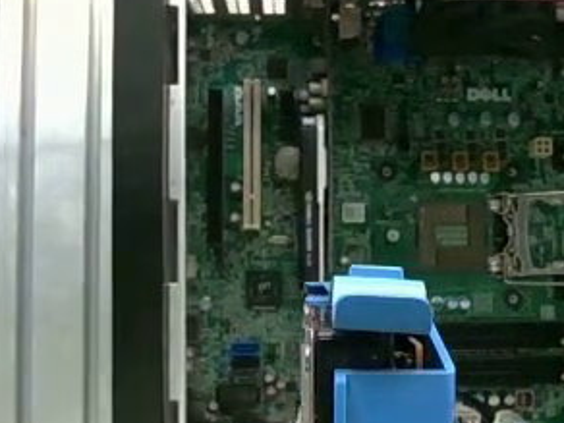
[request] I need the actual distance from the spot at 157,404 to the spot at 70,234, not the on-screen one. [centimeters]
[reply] 20.2
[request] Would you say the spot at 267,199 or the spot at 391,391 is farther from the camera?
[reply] spot at 267,199
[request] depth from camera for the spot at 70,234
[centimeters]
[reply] 46.2
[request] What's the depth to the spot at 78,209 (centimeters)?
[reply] 46.3
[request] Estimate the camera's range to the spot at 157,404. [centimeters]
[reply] 28.5
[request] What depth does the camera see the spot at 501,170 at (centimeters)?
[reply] 44.5
